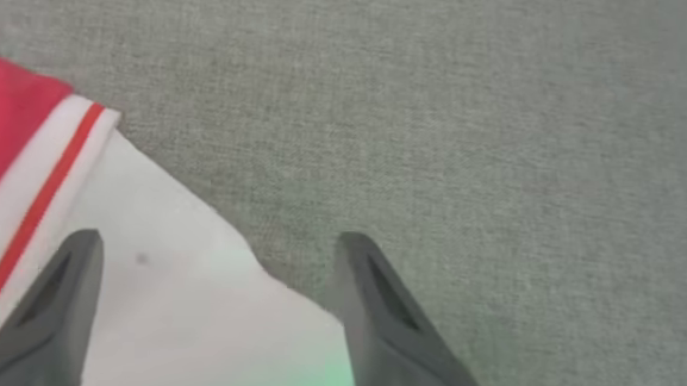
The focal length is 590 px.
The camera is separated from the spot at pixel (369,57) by 20.1 cm.
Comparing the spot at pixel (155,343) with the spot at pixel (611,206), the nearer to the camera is the spot at pixel (155,343).
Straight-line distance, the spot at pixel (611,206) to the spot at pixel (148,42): 15.7 cm.
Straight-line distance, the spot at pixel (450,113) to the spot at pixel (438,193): 3.0 cm.
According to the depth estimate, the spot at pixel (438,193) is 19.1 cm from the camera.
